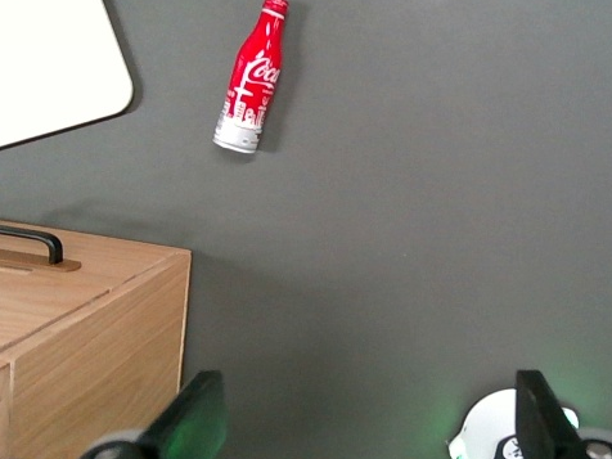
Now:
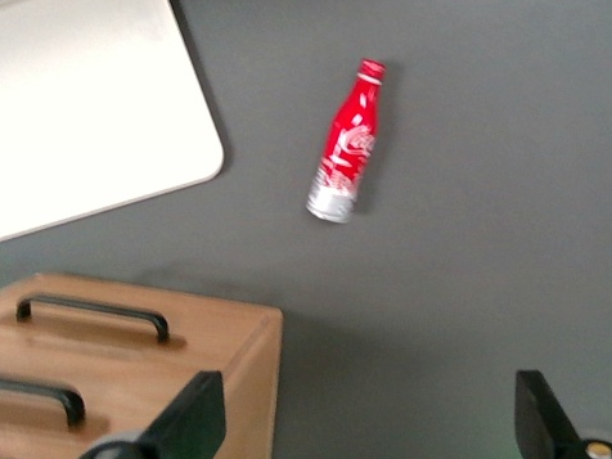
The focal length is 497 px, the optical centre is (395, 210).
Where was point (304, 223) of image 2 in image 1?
[211, 160]
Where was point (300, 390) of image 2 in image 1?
[210, 334]
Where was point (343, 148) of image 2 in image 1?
[247, 80]
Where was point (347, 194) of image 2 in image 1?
[252, 127]
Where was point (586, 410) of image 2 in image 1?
[495, 351]
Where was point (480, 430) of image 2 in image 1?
[391, 373]
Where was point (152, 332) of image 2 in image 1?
[45, 255]
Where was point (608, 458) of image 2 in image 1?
on the gripper
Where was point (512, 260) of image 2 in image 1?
[417, 197]
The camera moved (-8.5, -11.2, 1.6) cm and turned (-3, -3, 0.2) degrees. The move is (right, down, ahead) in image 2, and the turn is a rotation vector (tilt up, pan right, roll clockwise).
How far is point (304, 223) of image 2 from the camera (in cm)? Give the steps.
Same point in image 1: (211, 160)
Lens distortion: small
With the camera's turn undone = (211, 160) rotated by (3, 3, -0.2) degrees = (239, 135)
Shift in y = 135 − 223 = -88 px
Pixels from centre = 135 − 210 = -75 px
Depth = (focal length × move down − pixels from centre × move ahead) ÷ shift = (497 × (-11.2) − (-75) × 1.6) ÷ (-88) = (-5566.4 − (-120)) ÷ (-88) = -5446.4 ÷ (-88) = 61.9 cm
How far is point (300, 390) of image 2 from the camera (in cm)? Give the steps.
Same point in image 1: (210, 334)
Lens distortion: small
With the camera's turn undone = (210, 334) rotated by (3, 3, -0.2) degrees = (241, 305)
Shift in y = 305 − 390 = -85 px
Pixels from centre = 305 − 210 = 95 px
Depth = (focal length × move down − pixels from centre × move ahead) ÷ shift = (497 × (-11.2) − 95 × 1.6) ÷ (-85) = (-5566.4 − 152) ÷ (-85) = -5718.4 ÷ (-85) = 67.3 cm
